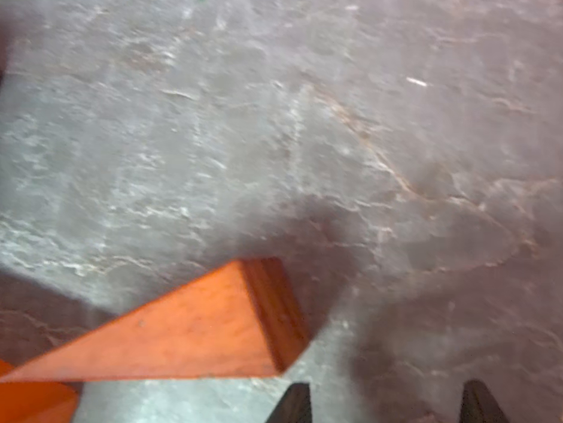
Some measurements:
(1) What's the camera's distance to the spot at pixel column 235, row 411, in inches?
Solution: About 4.9 inches
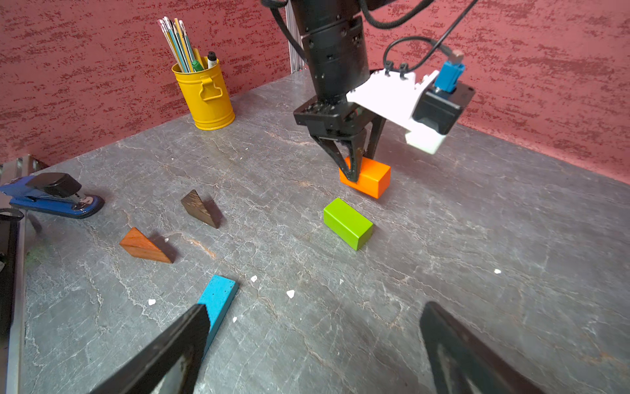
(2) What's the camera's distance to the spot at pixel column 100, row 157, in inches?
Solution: About 17.6 inches
